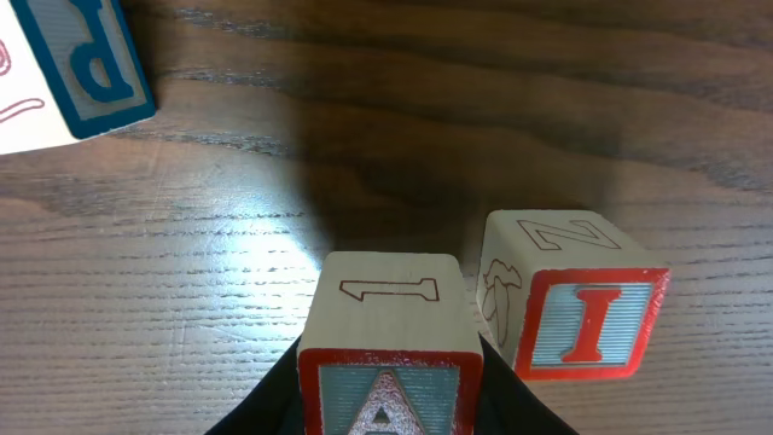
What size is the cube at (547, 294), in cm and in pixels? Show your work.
Physical span ≈ 4.3 cm
Edge pixels: (476, 294), (663, 294)
Span in pixels = 663 − 476 = 187 px
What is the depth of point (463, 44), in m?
0.089
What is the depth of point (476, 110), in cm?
9.4
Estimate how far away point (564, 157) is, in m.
0.100
